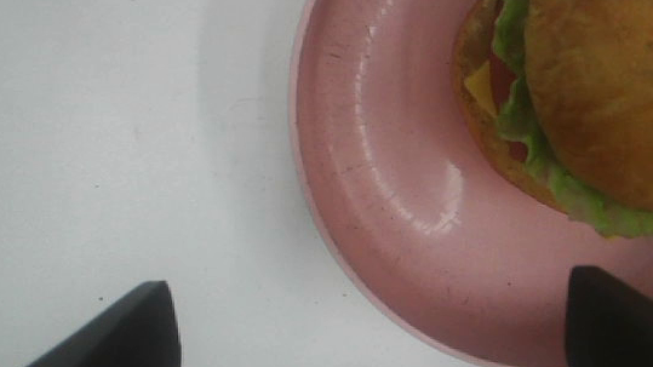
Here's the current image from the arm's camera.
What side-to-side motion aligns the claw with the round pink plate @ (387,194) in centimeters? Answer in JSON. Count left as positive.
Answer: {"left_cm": -1.3}
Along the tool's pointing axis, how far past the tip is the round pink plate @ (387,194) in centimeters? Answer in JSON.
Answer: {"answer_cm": 12.9}
